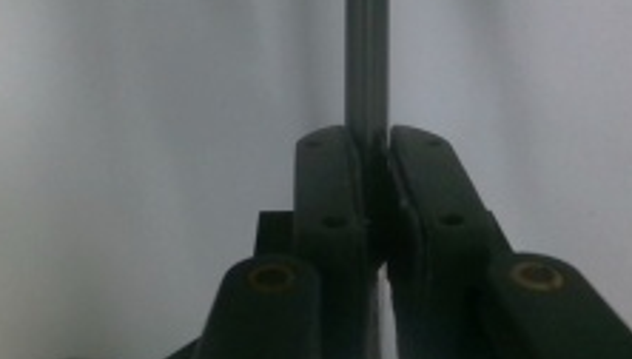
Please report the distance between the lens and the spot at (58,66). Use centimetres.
16cm
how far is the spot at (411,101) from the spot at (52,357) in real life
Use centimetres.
11cm
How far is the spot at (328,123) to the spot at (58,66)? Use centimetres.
7cm
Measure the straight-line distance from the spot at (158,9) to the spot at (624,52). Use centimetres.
12cm
